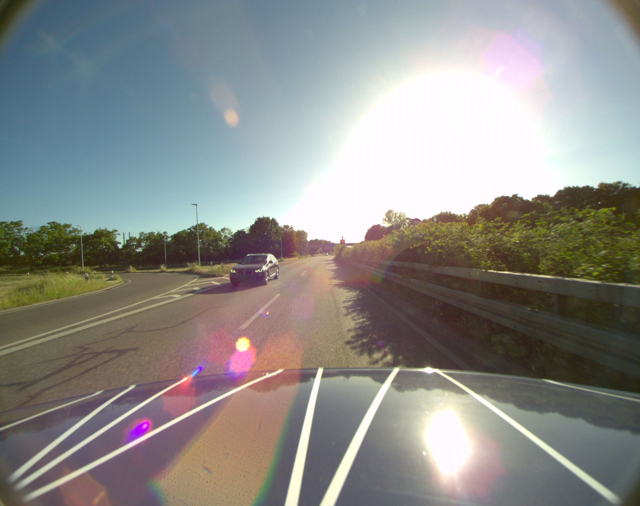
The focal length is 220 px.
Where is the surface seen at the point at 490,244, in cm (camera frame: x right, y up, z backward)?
(359, 23, -478)

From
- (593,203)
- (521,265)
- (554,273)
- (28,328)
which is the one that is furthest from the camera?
(593,203)

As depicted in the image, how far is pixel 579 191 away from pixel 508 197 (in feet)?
125

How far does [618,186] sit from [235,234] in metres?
118

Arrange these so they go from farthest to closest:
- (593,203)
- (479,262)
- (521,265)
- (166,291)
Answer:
(593,203) > (166,291) > (479,262) > (521,265)

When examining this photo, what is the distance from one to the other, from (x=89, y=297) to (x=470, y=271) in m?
17.3

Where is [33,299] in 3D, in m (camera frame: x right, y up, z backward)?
(-12.88, -1.95, -10.07)

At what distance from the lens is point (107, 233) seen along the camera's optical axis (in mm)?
56233

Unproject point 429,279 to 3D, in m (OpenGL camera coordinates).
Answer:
(2.71, -0.59, -5.64)

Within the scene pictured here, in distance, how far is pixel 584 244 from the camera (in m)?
3.37

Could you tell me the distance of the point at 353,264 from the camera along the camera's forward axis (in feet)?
56.1

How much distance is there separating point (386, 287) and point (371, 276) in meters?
2.05

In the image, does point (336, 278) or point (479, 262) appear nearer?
point (479, 262)

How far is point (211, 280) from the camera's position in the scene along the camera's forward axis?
15676mm

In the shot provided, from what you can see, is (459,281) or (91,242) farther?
(91,242)

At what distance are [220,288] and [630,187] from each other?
108 m

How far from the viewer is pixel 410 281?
5.65 meters

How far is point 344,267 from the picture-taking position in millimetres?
24990

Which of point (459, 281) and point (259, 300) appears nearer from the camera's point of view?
point (459, 281)

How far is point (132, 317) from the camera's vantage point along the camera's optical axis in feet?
21.0

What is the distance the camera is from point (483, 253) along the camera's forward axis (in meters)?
4.91

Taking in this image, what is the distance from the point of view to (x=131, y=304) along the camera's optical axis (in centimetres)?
846

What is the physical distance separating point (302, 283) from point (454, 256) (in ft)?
29.1
